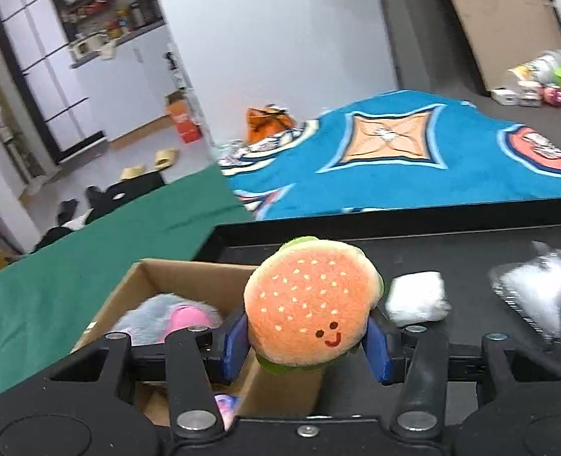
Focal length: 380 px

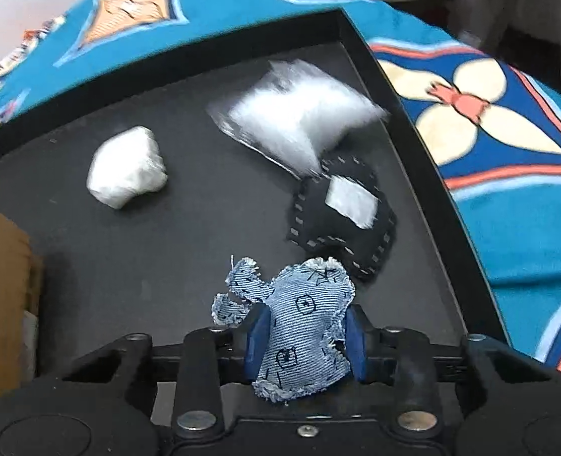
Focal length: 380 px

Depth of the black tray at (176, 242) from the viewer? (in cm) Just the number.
20.6
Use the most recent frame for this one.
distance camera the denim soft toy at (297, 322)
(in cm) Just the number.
13.0
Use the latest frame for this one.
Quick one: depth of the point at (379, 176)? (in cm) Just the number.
20.7
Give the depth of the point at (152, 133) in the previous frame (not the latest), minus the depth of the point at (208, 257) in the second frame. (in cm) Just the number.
239.7
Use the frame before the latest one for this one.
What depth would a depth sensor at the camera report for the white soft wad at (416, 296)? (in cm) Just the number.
27.3
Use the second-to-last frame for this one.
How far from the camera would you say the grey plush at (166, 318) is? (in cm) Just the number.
25.4
